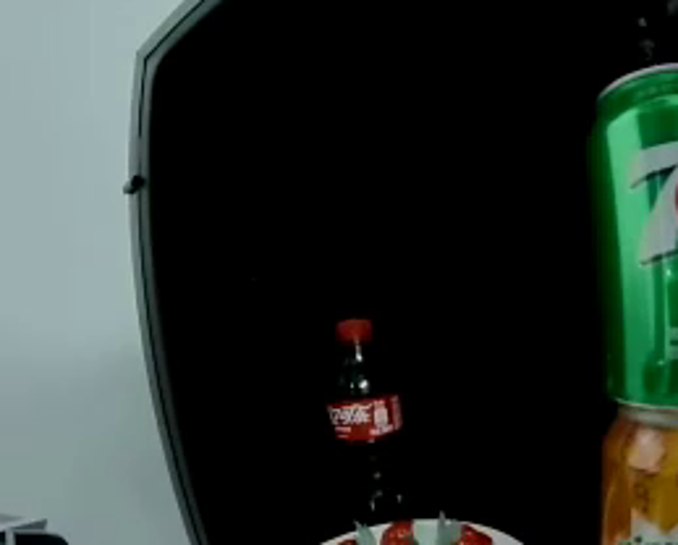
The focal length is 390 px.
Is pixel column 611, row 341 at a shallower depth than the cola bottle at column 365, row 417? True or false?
True
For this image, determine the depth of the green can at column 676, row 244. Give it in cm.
Roughly 7.7 cm.
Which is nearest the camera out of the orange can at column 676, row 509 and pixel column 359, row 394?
It looks like the orange can at column 676, row 509 is nearer.
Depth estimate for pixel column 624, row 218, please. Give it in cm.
Roughly 9.0 cm.
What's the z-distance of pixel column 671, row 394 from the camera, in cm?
I'd estimate 7.6 cm.
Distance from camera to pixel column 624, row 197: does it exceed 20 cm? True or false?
False
